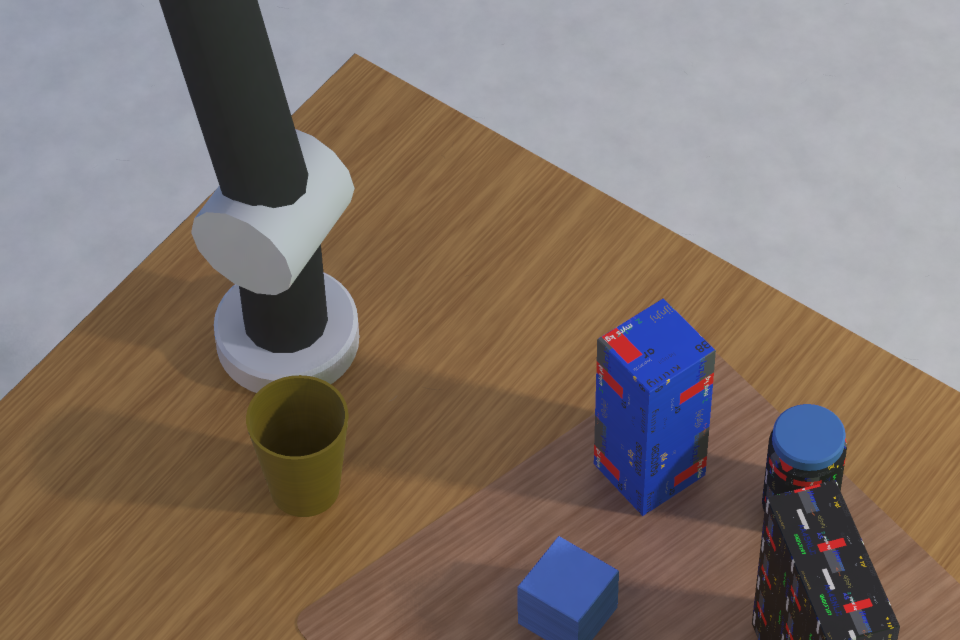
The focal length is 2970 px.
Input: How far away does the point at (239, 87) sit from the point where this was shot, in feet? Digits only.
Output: 8.1
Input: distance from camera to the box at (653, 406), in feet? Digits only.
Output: 8.3
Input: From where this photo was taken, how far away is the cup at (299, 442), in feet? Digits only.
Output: 8.9
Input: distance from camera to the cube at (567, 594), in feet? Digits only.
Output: 8.4
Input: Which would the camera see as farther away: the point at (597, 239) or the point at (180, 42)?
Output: point at (597, 239)
